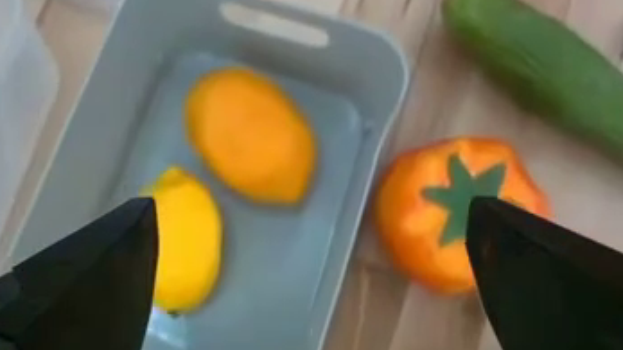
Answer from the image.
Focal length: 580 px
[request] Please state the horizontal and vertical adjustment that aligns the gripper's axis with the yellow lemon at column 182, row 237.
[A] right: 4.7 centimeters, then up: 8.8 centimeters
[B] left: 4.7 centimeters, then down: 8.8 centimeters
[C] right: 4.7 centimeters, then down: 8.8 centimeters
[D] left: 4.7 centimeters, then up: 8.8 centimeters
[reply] B
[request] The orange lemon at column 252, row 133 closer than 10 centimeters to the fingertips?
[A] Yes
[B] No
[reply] B
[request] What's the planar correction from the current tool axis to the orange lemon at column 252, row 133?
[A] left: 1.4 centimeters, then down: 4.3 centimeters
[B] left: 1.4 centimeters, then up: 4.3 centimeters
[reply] A
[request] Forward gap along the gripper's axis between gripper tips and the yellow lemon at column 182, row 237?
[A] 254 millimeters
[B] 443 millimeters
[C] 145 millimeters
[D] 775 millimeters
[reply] C
